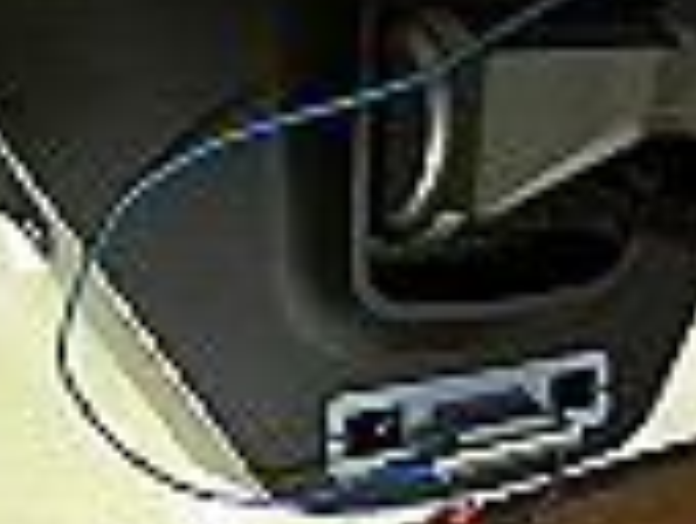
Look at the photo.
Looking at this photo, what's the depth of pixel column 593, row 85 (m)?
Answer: 0.312 m
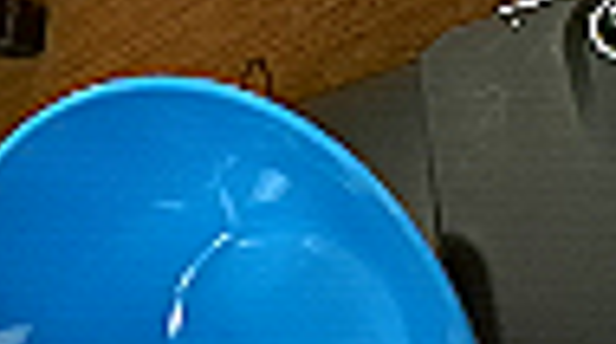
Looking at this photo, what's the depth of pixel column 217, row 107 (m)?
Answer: 0.151 m
